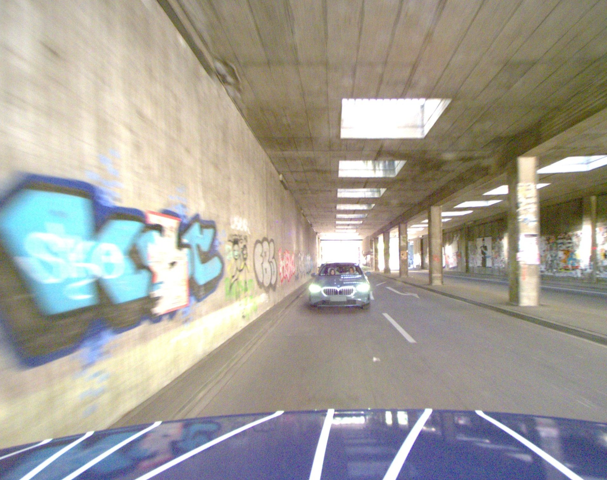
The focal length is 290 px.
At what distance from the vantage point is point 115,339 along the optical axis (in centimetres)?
287

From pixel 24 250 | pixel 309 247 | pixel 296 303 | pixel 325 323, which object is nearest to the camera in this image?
pixel 24 250

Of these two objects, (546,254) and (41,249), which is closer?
(41,249)

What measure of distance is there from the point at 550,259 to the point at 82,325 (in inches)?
871

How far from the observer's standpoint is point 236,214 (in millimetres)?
6458

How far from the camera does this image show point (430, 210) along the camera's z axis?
14.5m

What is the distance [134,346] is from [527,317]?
7.87 m

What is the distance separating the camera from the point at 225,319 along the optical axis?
554 centimetres

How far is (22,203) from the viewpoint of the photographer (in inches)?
87.3

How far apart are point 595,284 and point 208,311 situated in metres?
18.5

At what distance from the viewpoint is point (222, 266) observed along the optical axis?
5.59m

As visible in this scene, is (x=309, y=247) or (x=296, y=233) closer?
(x=296, y=233)

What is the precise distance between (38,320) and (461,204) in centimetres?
1914

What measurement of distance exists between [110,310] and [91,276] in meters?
0.39

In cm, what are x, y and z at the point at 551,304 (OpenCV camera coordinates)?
(810, 209, 850)

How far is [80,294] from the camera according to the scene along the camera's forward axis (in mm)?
2572

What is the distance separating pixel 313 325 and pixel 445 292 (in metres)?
7.23

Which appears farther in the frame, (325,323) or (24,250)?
(325,323)

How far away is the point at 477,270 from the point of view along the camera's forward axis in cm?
2561

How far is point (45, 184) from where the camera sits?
239 centimetres

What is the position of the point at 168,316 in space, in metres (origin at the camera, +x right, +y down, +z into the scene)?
(-1.68, 0.98, 3.76)

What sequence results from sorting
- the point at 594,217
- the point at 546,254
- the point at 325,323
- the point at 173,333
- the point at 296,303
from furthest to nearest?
1. the point at 546,254
2. the point at 594,217
3. the point at 296,303
4. the point at 325,323
5. the point at 173,333

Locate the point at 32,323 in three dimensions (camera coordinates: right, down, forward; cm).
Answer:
(-189, 60, 219)
